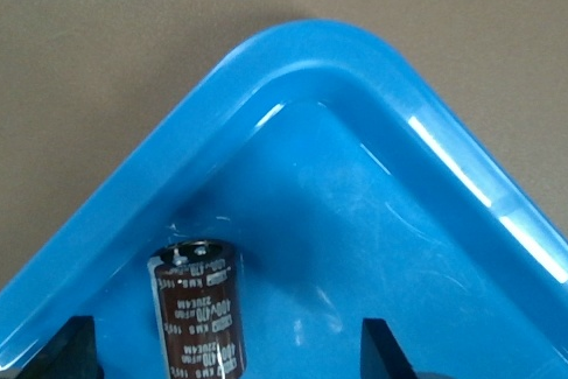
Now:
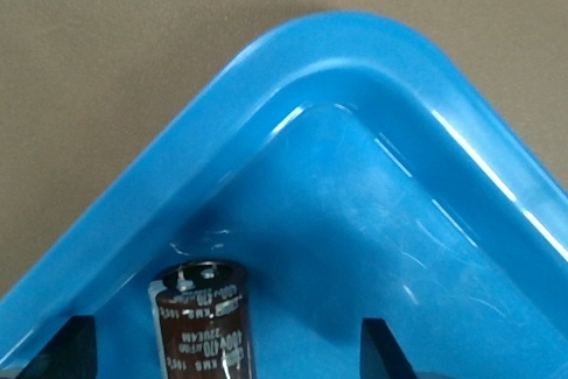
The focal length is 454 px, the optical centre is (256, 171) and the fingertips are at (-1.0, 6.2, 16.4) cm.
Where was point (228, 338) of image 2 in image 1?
[218, 306]
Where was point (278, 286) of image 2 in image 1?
[263, 262]
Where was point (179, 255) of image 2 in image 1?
[174, 236]
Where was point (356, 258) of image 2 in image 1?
[332, 236]
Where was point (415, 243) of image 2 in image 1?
[385, 223]
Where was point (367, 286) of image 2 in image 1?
[343, 261]
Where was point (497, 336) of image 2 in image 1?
[459, 307]
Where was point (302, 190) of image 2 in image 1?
[284, 177]
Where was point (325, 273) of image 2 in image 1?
[305, 250]
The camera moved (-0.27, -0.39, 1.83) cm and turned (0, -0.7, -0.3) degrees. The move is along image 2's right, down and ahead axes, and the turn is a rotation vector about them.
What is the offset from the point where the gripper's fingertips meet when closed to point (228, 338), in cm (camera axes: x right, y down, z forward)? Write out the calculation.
Same point in image 1: (218, 306)
Lens distortion: small
Without the rotation = (218, 306) rotated by (0, 0.7, 0.3) degrees = (223, 306)
Disparity in y = 306 − 338 = -32 px
Pixels from centre = 306 − 171 = 135 px
Depth = (focal length × move down − pixels from centre × move ahead) ÷ disparity = (454 × (-0.39) − 135 × 1.83) ÷ (-32) = (-177.06 − 247.05) ÷ (-32) = -424.11 ÷ (-32) = 13.3 cm
Right of the camera = (x − centre x) × depth ÷ focal length = (228 − 256) × 13.3 ÷ 454 = -0.8 cm
Down from the camera = (y − centre y) × depth ÷ focal length = (338 − 171) × 13.3 ÷ 454 = 4.9 cm
Offset = (right, down, depth) − fingertips = (-0.8, 4.9, 13.3) − (-1.0, 6.2, 16.4) = (0.2, -1.3, -3.1) cm
Would closing now pinch that exact spot? maybe
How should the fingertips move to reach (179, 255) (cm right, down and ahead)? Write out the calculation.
Same point in image 1: (174, 236)
Lens distortion: small
Without the rotation = (174, 236) rotated by (0, 0.7, 0.3) degrees = (179, 235)
Disparity in y = 235 − 255 = -20 px
Pixels from centre = 235 − 171 = 64 px
Depth = (focal length × move down − pixels from centre × move ahead) ÷ disparity = (454 × (-0.39) − 64 × 1.83) ÷ (-20) = (-177.06 − 117.12) ÷ (-20) = -294.18 ÷ (-20) = 14.7 cm
Right of the camera = (x − centre x) × depth ÷ focal length = (179 − 256) × 14.7 ÷ 454 = -2.5 cm
Down from the camera = (y − centre y) × depth ÷ focal length = (255 − 171) × 14.7 ÷ 454 = 2.7 cm
Offset = (right, down, depth) − fingertips = (-2.5, 2.7, 14.7) − (-1.0, 6.2, 16.4) = (-1.5, -3.5, -1.7) cm
Would closing now pinch that exact spot? no
